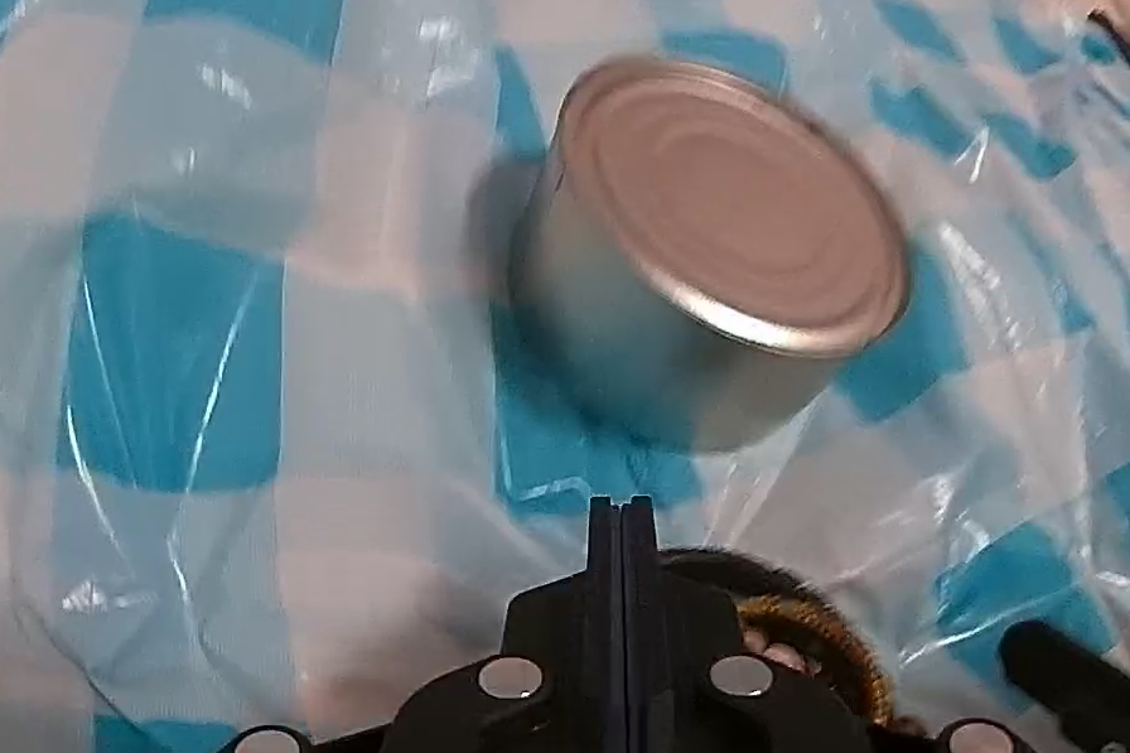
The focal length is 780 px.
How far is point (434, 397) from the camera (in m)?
0.179
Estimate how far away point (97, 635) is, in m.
0.120
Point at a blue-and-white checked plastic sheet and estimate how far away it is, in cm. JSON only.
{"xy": [81, 105], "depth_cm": 14.1}
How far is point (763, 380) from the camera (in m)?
0.175
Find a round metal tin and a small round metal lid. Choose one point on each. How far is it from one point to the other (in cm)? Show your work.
Round metal tin: at (705, 252), depth ≈ 17.2 cm
Small round metal lid: at (719, 189), depth ≈ 18.9 cm
Offset in the image plane ≈ 1.8 cm
Depth offset = 18.9 - 17.2 = 1.7 cm
Straight-line distance = √(offset in the image plane² + depth offset²) = √(1.8² + 1.7²) = 2.5 cm
